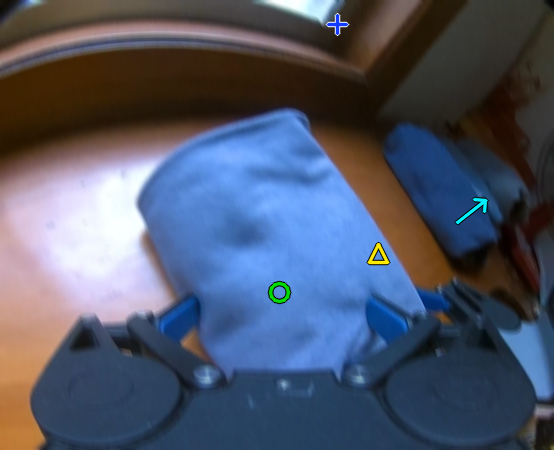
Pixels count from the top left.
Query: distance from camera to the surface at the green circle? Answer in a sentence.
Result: In camera coordinates, the surface at the green circle has a depth of 5.3 in.
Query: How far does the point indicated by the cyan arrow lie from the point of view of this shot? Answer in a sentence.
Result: The distance from the camera to the point indicated by the cyan arrow is 14.6 in.
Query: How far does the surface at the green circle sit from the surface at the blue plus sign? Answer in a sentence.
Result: The surface at the blue plus sign and the surface at the green circle are 18.5 in apart.
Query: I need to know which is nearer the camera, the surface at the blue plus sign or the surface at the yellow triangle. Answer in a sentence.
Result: Of the surface at the blue plus sign and the surface at the yellow triangle, the lower depth value goes to the surface at the yellow triangle.
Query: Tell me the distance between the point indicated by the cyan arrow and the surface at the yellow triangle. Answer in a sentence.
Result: distance from the point indicated by the cyan arrow to the surface at the yellow triangle is roughly 15.4 in
